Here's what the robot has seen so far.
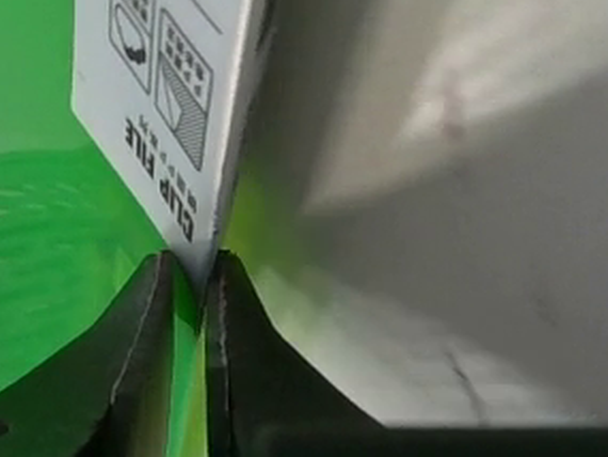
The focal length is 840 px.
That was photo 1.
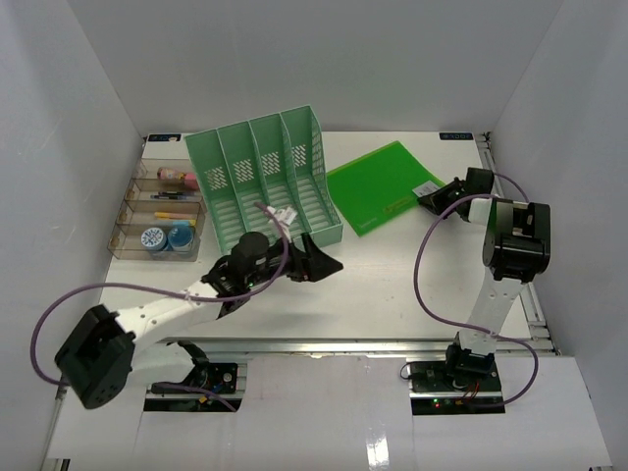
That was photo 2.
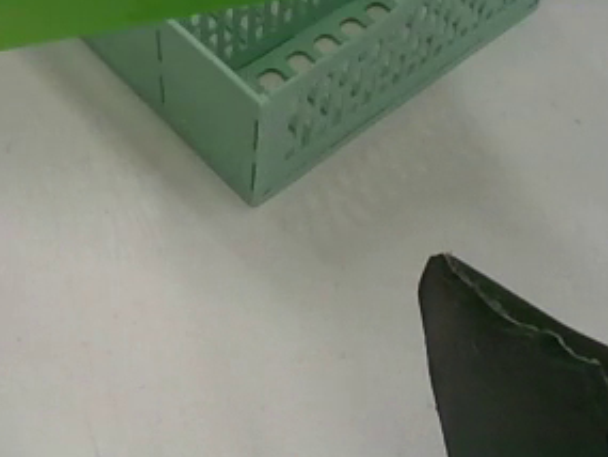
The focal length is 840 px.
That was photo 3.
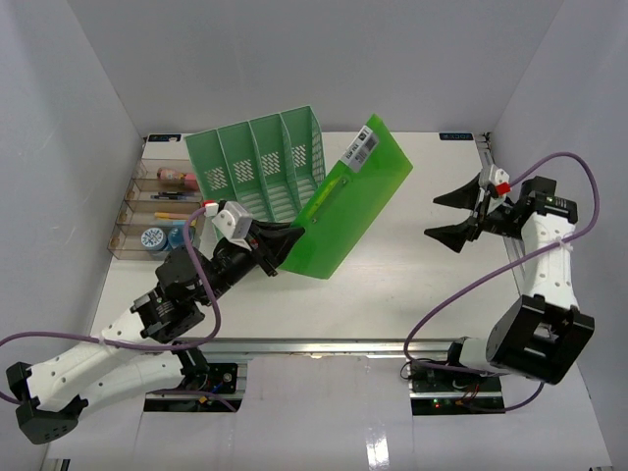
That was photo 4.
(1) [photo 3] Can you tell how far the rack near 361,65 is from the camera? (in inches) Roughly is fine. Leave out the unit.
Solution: 17
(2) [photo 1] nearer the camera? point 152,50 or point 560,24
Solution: point 560,24
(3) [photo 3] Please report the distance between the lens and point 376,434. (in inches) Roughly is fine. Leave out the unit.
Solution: 16
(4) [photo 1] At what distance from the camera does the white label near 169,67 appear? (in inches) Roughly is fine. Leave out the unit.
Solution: 5
